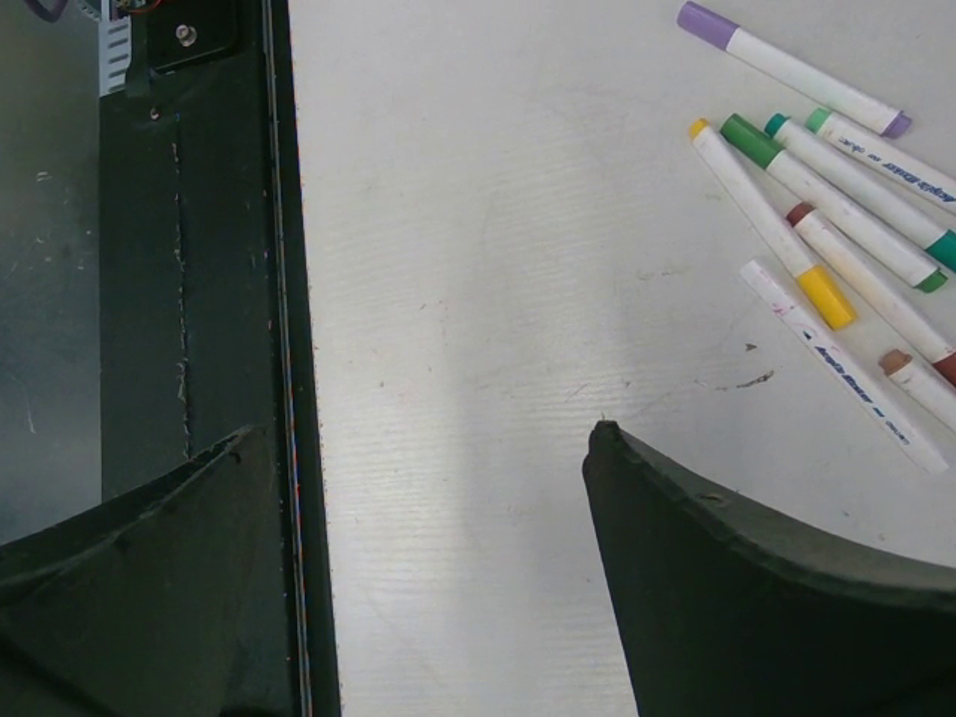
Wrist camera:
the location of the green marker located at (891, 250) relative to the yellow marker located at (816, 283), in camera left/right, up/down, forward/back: 3.0 centimeters to the right, 1.4 centimeters up and 0.8 centimeters back
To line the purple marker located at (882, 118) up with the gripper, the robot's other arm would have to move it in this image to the left.
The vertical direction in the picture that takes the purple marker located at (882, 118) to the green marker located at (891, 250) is down.
